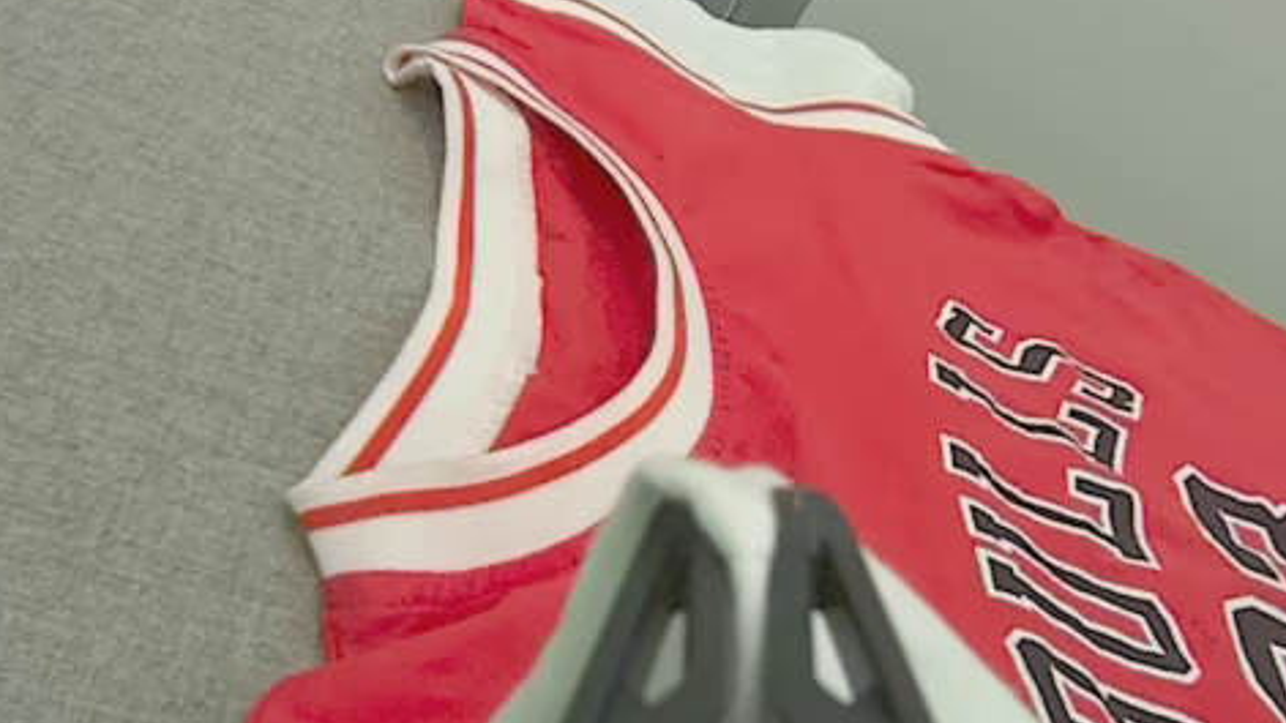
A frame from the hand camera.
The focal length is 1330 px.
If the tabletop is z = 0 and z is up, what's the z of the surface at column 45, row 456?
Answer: About 0.000 meters
